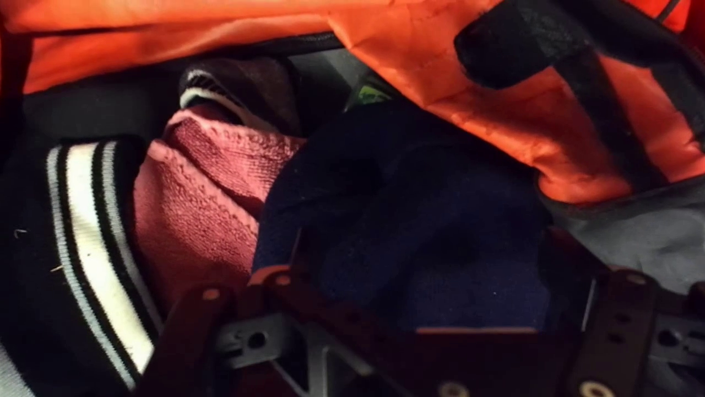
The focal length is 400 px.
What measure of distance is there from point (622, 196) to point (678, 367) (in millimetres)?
68

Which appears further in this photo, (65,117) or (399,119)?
(65,117)

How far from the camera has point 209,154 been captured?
0.709 ft

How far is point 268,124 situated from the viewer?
0.23 metres

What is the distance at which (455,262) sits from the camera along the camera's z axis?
19.0 centimetres

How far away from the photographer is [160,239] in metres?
0.22

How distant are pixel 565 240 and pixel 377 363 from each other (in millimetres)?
97

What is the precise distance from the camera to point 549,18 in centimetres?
16.8

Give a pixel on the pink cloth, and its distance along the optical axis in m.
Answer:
(193, 220), 0.219 m

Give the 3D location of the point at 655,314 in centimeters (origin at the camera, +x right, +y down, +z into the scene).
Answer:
(6.9, 2.7, 9.4)

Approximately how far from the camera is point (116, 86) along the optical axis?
24.7 cm

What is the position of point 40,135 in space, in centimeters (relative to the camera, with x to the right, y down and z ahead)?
(-20.2, -4.1, 26.0)

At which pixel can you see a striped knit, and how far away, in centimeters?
(92, 231), 20.7 centimeters

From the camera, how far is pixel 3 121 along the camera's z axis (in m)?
0.23

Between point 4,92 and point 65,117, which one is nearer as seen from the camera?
point 4,92

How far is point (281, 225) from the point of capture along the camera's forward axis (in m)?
0.18

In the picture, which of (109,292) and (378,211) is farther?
(109,292)

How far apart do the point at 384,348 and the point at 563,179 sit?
121 mm

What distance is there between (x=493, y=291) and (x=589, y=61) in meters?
0.11
